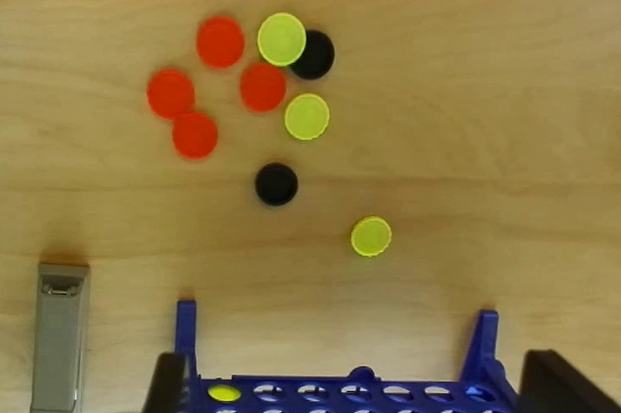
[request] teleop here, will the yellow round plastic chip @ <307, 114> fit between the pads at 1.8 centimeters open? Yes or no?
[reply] No
